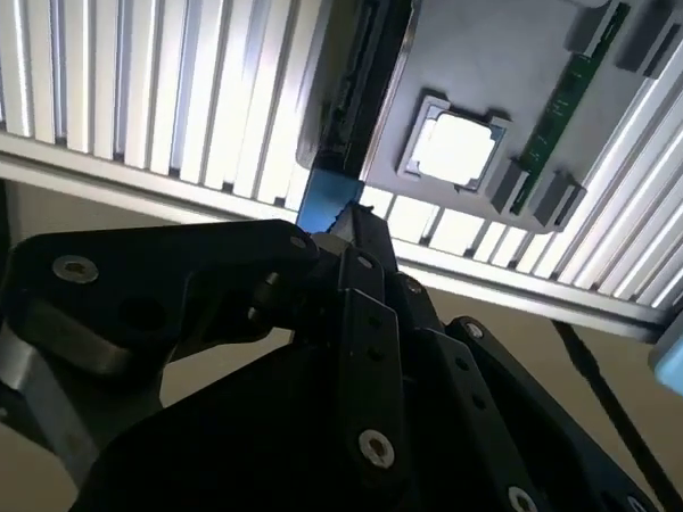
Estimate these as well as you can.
Prompt: the depth at the disk at 362,81?
Response: 0.153 m

Prompt: the depth at the point at 570,189?
Response: 0.306 m

Prompt: the depth at the green memory stick at 561,93?
Response: 0.286 m

Prompt: the depth at the point at 371,415?
Response: 0.067 m

